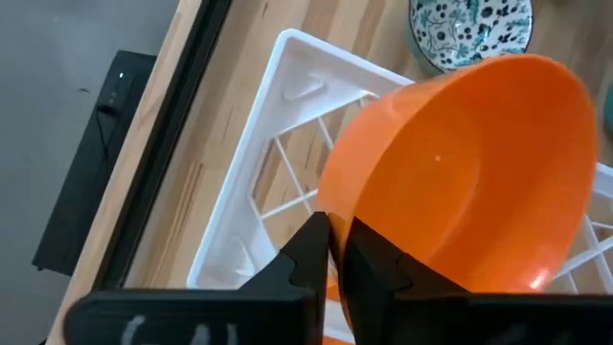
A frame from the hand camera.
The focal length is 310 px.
1. Compute the norm of the vector from pixel (271, 265) to pixel (58, 205).
1) 14 in 2) 8 in 3) 26 in
3) 26 in
2. At what distance from the camera does pixel (389, 197) appear, in inches? No need to be exact.
5 in.
3. Is pixel (19, 68) out past 60 in from the camera?
1) No 2) Yes
1) No
4. what depth is pixel (210, 128) at
1) 20 in 2) 11 in 3) 37 in
2) 11 in
5. Camera-to-pixel (207, 100) range?
1) 11 in 2) 4 in 3) 7 in
1) 11 in
